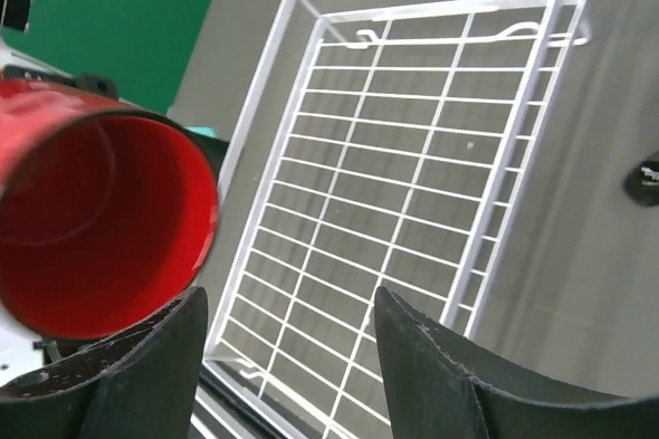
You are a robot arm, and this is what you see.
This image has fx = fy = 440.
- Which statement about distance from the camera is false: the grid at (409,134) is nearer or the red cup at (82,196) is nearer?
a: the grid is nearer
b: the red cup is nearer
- a: the grid is nearer
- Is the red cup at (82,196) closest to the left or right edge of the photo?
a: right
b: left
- b: left
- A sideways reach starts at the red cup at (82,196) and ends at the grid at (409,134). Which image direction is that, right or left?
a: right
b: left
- a: right
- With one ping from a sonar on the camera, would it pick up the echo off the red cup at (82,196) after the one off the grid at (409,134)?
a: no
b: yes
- a: no
